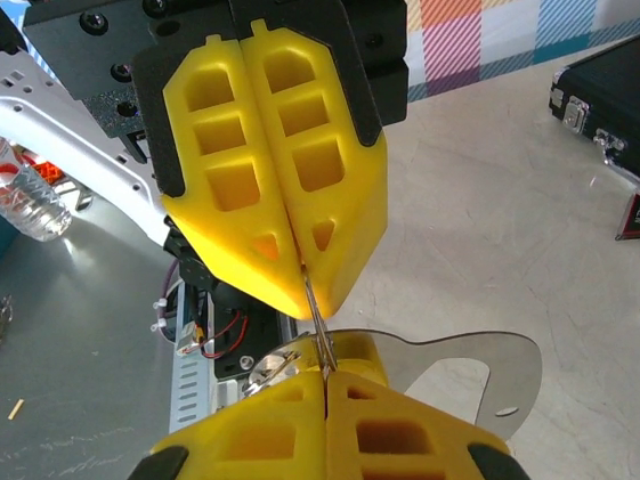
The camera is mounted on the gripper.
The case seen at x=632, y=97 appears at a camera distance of 46 cm.
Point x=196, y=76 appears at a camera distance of 10 cm.
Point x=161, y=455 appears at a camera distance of 6 cm.
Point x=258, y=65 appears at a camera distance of 10 cm.
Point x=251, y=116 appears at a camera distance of 10 cm.
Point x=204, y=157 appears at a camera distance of 10 cm.
